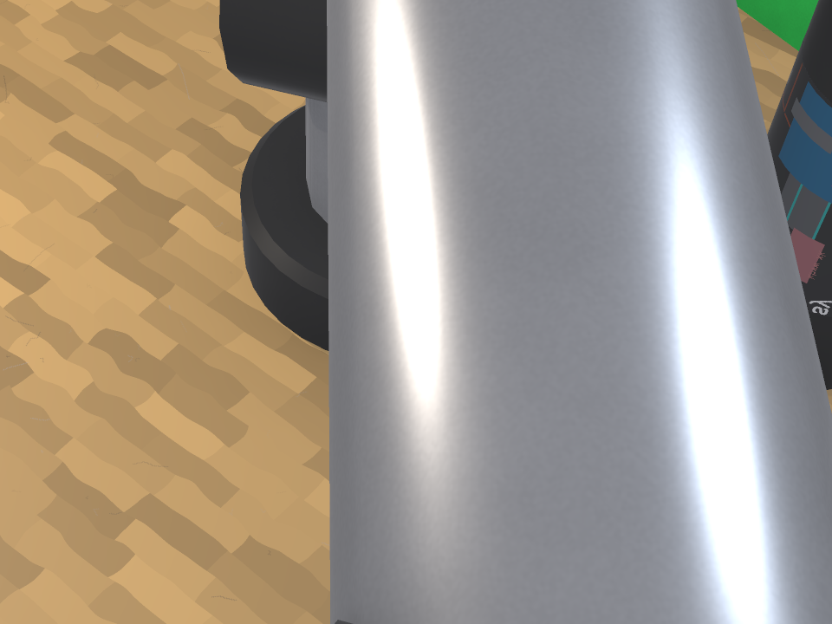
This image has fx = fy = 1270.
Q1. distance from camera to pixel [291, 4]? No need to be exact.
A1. 334 mm

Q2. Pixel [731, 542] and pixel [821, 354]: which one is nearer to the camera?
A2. Pixel [731, 542]

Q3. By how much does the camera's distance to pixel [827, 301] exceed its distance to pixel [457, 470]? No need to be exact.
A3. 260 mm

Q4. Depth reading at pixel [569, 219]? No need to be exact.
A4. 143 mm

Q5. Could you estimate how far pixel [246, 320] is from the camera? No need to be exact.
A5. 432 mm

